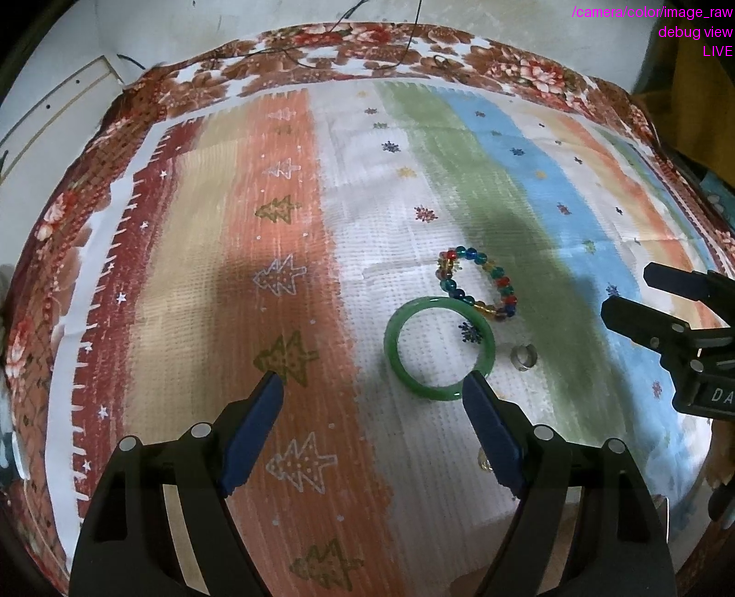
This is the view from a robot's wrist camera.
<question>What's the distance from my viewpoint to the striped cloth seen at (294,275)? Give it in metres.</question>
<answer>0.208m</answer>
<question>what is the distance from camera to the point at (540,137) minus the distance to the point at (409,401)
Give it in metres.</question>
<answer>0.197m</answer>
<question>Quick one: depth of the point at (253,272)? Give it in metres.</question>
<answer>0.207m</answer>
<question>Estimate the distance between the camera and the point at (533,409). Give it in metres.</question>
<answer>0.167m</answer>
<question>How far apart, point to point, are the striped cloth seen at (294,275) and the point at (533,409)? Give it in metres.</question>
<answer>0.203m</answer>
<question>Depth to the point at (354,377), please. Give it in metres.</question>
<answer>0.174m</answer>
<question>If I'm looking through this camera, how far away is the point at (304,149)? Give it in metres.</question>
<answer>0.288m</answer>
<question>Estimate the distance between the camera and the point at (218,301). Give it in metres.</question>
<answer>0.193m</answer>
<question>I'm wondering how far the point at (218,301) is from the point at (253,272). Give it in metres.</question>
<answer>0.036m</answer>
